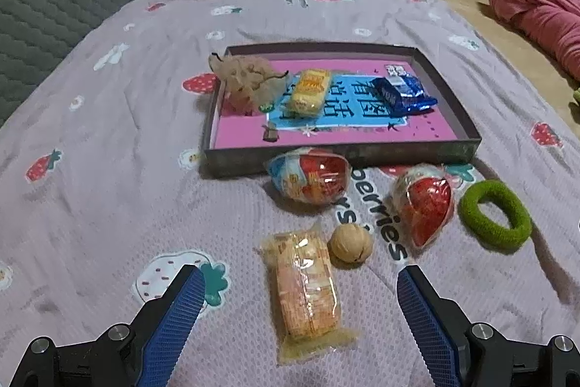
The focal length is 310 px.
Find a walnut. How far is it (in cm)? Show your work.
Pixel: (350, 243)
Opposite edges: (332, 234), (371, 253)
Size in the image = √((371 − 332)² + (253 − 234)²) = 43 px
Actual size ≈ 3.4 cm
Distance = focal length × actual size / size in the image = 310 × 3.4 / 43 = 24.5 cm
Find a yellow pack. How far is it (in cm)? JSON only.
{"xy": [308, 91], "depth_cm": 34.5}
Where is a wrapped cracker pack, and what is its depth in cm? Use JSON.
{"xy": [306, 296], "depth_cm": 19.7}
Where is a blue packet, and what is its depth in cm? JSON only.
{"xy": [402, 94], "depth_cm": 35.8}
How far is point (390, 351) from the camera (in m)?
0.185
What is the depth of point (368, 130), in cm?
34.7
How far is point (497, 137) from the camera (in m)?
0.349
